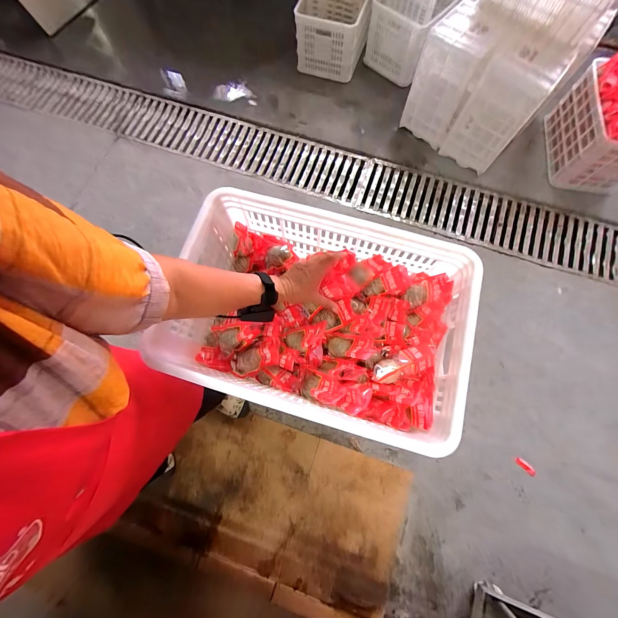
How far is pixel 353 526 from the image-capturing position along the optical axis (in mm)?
1040

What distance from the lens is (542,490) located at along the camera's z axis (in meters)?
1.085

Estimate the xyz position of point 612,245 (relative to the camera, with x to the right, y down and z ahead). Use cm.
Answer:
(152.5, -31.9, 137.1)

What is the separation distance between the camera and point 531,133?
4.977 ft

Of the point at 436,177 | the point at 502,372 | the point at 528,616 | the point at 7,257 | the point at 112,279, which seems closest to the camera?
the point at 7,257

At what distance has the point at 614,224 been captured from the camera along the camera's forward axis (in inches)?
54.11

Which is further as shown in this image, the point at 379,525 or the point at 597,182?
the point at 597,182

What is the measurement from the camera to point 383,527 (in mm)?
1042

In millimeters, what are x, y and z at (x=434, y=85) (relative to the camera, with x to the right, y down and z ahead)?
(587, -1047, 1277)

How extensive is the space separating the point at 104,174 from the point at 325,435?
1.953 metres

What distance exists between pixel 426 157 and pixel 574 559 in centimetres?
184.9

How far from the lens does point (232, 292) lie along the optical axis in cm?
45.2

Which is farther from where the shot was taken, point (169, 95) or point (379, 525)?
point (169, 95)

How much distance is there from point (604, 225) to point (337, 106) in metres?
1.551

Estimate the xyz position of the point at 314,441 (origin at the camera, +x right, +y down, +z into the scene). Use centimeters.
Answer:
(2.3, 55.6, 114.7)

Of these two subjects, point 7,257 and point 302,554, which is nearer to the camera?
point 7,257

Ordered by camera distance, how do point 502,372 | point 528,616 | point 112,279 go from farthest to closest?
point 502,372, point 528,616, point 112,279

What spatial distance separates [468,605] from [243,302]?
1.410 metres

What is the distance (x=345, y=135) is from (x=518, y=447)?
1.773 meters

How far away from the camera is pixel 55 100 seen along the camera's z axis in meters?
1.680

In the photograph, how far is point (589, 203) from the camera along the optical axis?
139.7 cm

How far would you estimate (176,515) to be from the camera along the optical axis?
41.52 inches

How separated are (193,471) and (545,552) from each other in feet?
4.687
